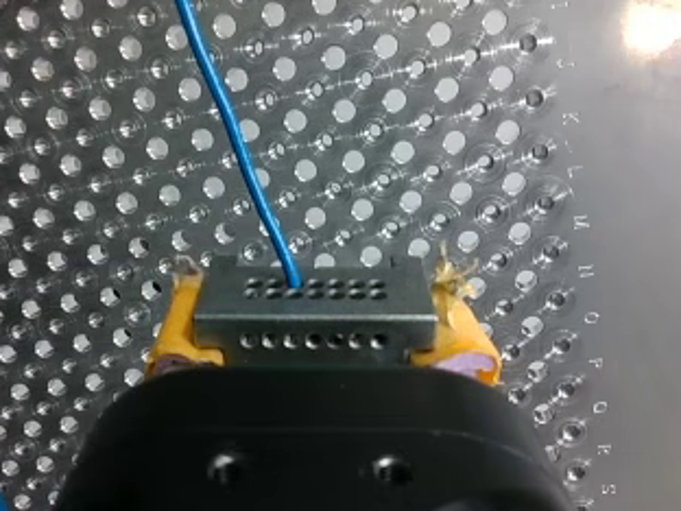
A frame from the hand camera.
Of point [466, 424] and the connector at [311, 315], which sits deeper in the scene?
The connector at [311, 315].
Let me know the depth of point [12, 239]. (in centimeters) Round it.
It's roughly 29 cm from the lens.
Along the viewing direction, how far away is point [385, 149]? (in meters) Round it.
0.27 m, roughly.
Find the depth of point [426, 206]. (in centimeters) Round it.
27 cm from the camera.
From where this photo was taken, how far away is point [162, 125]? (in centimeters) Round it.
27 cm.
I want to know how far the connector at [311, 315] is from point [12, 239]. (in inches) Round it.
I get 9 in.
